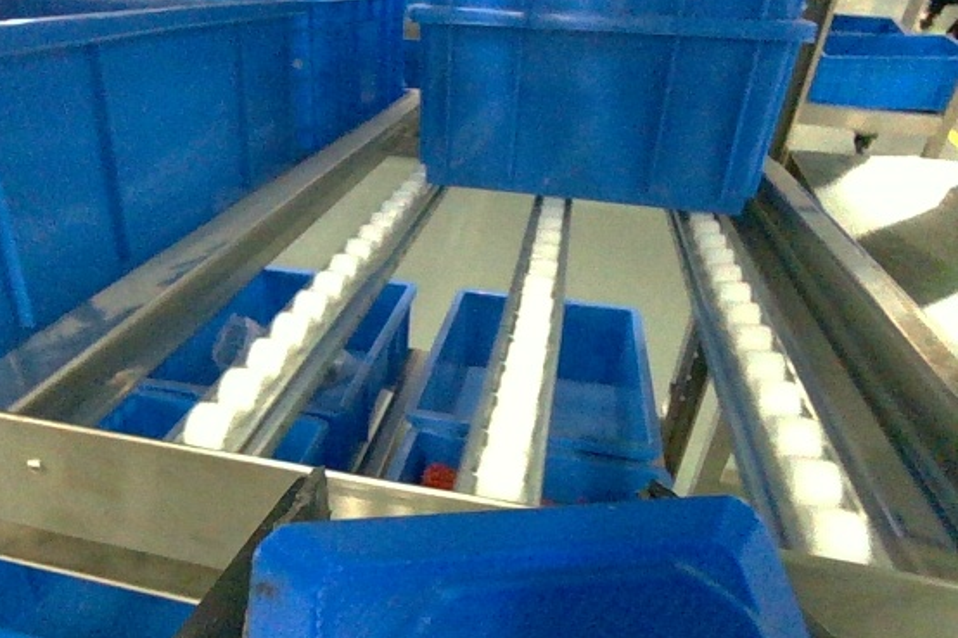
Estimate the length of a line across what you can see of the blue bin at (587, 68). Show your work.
Actual size: about 32.4 cm
Opposite edges: (422, 68), (792, 68)
Size in pixels = 792 - 422 = 370 px
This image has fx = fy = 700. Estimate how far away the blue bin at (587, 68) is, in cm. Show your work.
Distance = focal length * actual size / size in pixels = 700 * 32.4 / 370 = 61.3 cm
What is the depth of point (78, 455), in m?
0.304
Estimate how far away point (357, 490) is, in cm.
27.8
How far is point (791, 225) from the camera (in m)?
0.617
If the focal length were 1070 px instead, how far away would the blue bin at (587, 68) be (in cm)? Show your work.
Distance = focal length * actual size / size in pixels = 1070 * 32.4 / 370 = 93.7 cm
